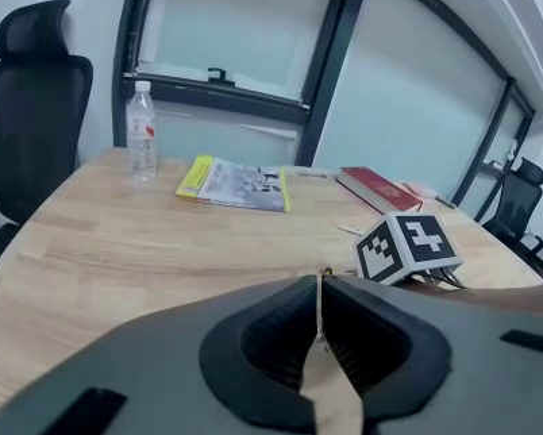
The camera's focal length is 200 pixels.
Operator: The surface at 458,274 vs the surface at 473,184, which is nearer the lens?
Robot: The surface at 458,274.
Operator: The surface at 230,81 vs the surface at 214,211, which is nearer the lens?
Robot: The surface at 214,211.
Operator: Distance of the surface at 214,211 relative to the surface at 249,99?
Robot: 645 mm.
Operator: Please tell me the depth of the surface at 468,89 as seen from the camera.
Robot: 880 mm.
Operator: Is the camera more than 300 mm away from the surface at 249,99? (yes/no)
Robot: Yes.
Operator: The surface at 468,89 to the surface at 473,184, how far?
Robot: 1163 mm.
